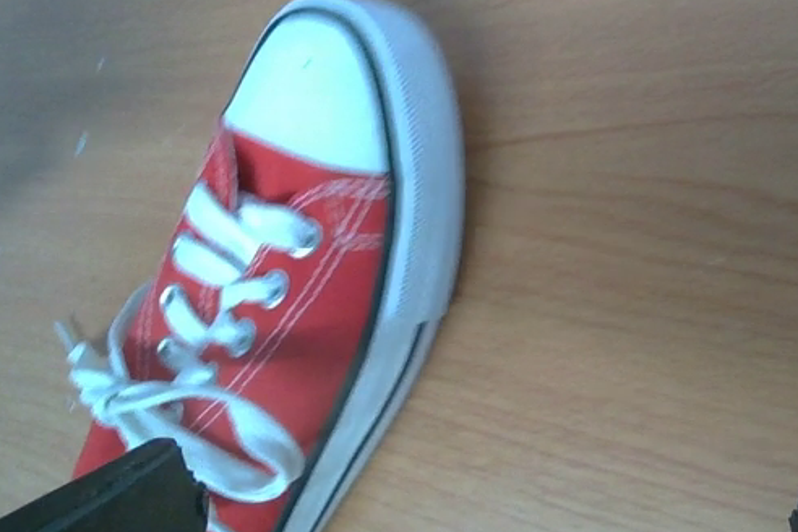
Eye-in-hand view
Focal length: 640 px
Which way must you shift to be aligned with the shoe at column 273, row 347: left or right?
left
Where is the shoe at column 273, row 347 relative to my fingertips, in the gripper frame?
left 2.3 inches, then down 0.9 inches, then forward 2.6 inches
